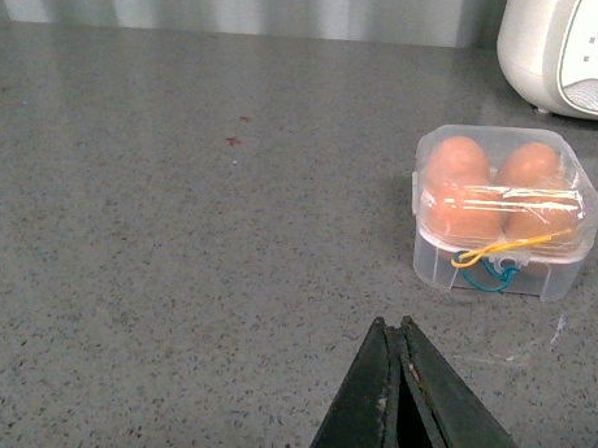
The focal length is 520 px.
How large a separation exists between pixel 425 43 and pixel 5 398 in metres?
0.67

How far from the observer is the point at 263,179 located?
1.323ft

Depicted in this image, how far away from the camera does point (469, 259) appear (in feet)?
0.92

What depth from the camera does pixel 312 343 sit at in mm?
266

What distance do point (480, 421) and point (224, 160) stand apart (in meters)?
0.38

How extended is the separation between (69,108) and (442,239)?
39.8 centimetres

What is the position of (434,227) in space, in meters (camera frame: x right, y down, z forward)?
(0.076, 0.002, 0.287)

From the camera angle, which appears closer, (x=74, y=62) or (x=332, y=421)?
(x=332, y=421)

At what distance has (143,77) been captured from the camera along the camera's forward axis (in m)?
0.59

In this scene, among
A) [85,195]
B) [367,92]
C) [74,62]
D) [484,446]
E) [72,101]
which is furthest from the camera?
[74,62]

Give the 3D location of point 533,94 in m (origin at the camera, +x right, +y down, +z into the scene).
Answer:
(0.237, -0.131, 0.506)

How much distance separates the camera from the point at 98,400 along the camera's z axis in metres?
0.24

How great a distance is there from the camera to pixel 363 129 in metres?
0.48

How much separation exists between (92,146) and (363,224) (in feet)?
0.80

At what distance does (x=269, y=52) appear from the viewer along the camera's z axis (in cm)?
69.1

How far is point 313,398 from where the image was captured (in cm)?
23.9

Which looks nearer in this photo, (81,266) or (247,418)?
(247,418)

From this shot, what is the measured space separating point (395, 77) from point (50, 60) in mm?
413

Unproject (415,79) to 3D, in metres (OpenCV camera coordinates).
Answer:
(0.139, -0.171, 0.609)

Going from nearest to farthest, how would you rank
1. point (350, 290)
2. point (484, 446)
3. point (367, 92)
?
point (484, 446)
point (350, 290)
point (367, 92)

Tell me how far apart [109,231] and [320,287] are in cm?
14.5

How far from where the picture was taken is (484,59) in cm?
68.7

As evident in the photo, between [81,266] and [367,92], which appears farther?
[367,92]
